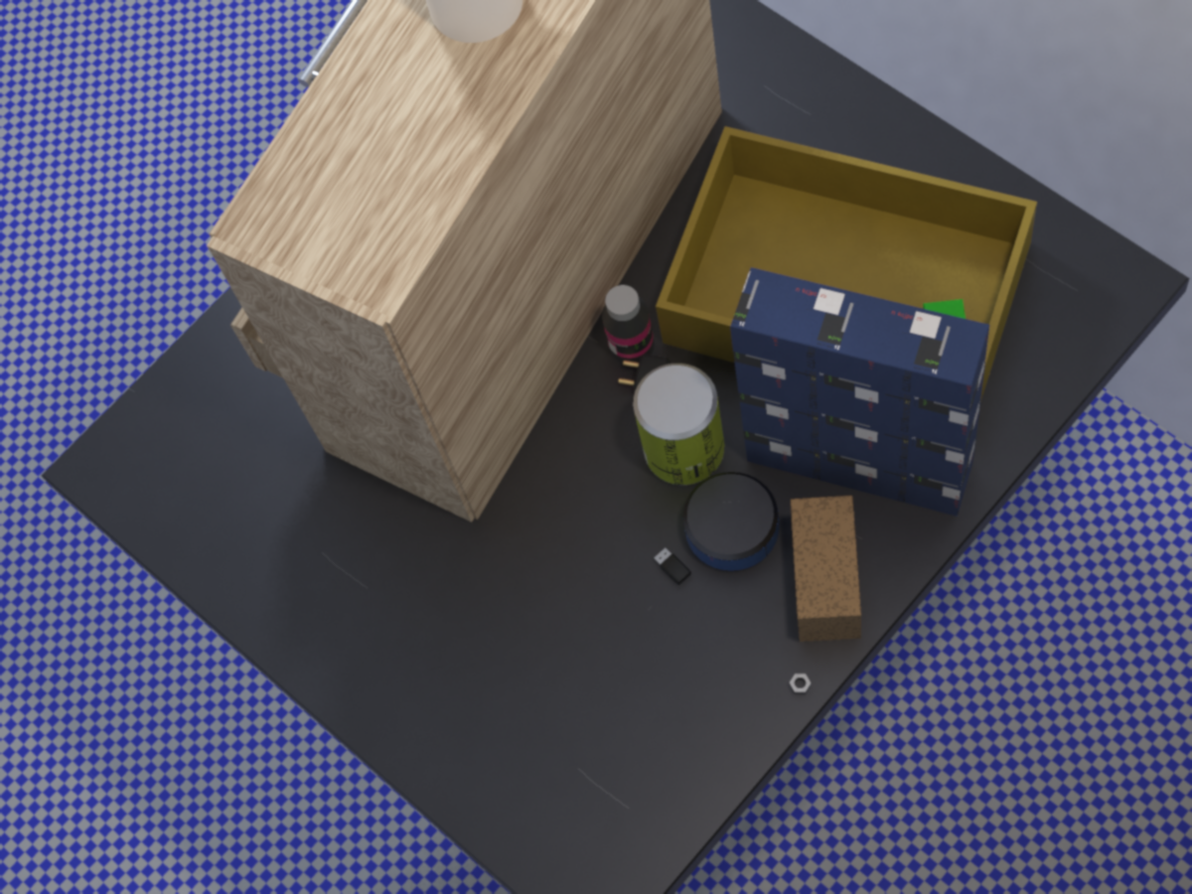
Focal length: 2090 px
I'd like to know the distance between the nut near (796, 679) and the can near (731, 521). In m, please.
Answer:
0.15
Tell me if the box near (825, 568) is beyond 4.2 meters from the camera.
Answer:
No.
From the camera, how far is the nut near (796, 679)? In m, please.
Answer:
1.82
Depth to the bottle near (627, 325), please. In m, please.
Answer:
1.90
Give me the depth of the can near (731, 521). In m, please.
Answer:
1.85
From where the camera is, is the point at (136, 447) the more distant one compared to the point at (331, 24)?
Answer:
No.
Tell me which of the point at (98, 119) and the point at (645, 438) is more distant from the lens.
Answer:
point at (98, 119)
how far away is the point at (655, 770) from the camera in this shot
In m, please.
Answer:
1.81
